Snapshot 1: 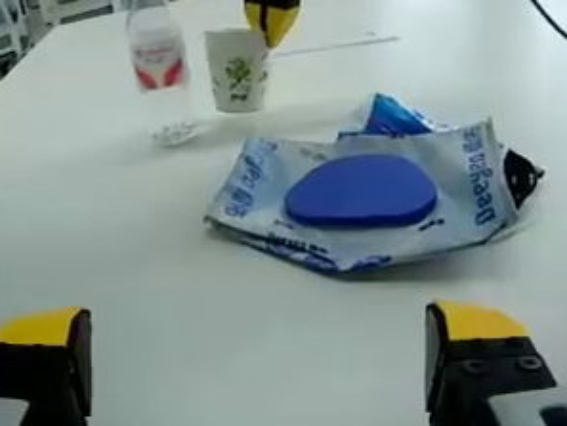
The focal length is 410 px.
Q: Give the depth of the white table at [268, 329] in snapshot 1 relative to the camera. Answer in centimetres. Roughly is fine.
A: ~24 centimetres
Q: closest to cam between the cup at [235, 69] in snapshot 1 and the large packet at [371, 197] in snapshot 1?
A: The large packet
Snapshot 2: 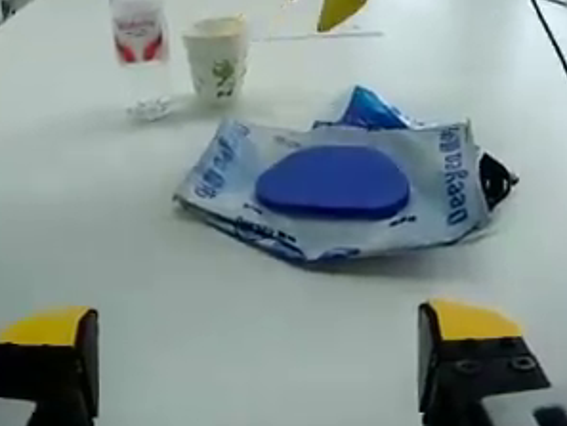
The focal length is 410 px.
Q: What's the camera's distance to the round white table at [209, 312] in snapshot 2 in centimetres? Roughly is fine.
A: ~23 centimetres
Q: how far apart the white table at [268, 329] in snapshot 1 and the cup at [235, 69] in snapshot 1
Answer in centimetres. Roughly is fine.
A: ~25 centimetres
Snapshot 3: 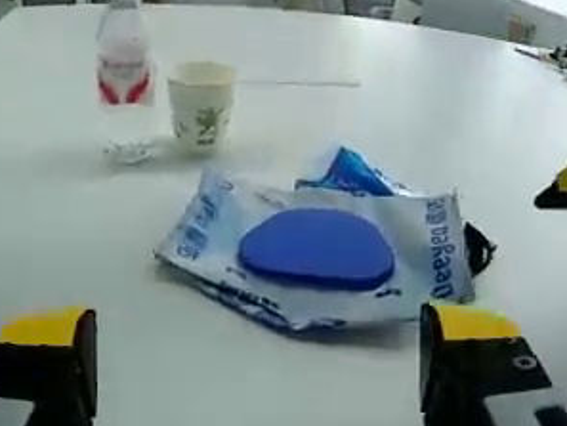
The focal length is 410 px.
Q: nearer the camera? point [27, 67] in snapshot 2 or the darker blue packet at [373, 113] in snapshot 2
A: The darker blue packet at [373, 113] in snapshot 2
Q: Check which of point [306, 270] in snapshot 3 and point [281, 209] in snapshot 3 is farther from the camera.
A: Point [281, 209] in snapshot 3
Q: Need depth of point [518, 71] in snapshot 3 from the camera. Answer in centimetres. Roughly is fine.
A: ~99 centimetres
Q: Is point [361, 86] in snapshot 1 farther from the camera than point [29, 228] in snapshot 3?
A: Yes
